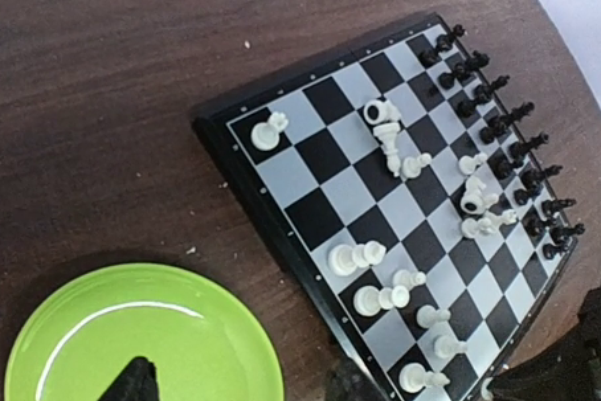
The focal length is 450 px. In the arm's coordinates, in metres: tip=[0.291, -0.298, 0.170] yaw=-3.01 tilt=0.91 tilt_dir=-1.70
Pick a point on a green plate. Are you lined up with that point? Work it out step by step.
Green plate: at (166, 314)
Going straight down, the gripper lands at: (154, 356)
Offset right in the image: about 0.004 m
Offset up in the image: about 0.025 m
Image right, in the arm's axes = (cos(yaw), sin(yaw)) = (cos(-3.01), sin(-3.01)) = (-0.991, -0.131)
Image up, in the arm's axes = (-sin(yaw), cos(yaw)) = (0.131, -0.991)
Move = offset right * image right + offset up * image up = 0.004 * (-0.991, -0.131) + 0.025 * (0.131, -0.991) = (-0.001, -0.025) m
Goal = tip + move = (0.291, -0.298) + (-0.001, -0.025) = (0.290, -0.323) m
Length of the move = sqrt((-0.001)^2 + (-0.025)^2) = 0.025 m
Lined up (within 0.02 m)? 0.025 >= 0.02, so no
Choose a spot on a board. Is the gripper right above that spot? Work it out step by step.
Board: at (322, 191)
Going straight down, the gripper lands at: (154, 356)
Offset right in the image: about 0.098 m
Offset up in the image: about 0.104 m
Image right, in the arm's axes = (cos(yaw), sin(yaw)) = (cos(-3.01), sin(-3.01)) = (-0.991, -0.131)
Image up, in the arm's axes = (-sin(yaw), cos(yaw)) = (0.131, -0.991)
Move = offset right * image right + offset up * image up = 0.098 * (-0.991, -0.131) + 0.104 * (0.131, -0.991) = (-0.083, -0.116) m
Goal = tip + move = (0.291, -0.298) + (-0.083, -0.116) = (0.208, -0.414) m
Length of the move = sqrt((-0.083)^2 + (-0.116)^2) = 0.143 m
Lined up (within 0.02 m)? 0.143 >= 0.02, so no
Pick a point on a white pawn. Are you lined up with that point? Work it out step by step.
White pawn: at (266, 134)
Going straight down, the gripper lands at: (154, 356)
Offset right in the image: about 0.059 m
Offset up in the image: about 0.136 m
Image right, in the arm's axes = (cos(yaw), sin(yaw)) = (cos(-3.01), sin(-3.01)) = (-0.991, -0.131)
Image up, in the arm's axes = (-sin(yaw), cos(yaw)) = (0.131, -0.991)
Move = offset right * image right + offset up * image up = 0.059 * (-0.991, -0.131) + 0.136 * (0.131, -0.991) = (-0.041, -0.143) m
Goal = tip + move = (0.291, -0.298) + (-0.041, -0.143) = (0.250, -0.441) m
Length of the move = sqrt((-0.041)^2 + (-0.143)^2) = 0.149 m
Lined up (within 0.02 m)? 0.149 >= 0.02, so no
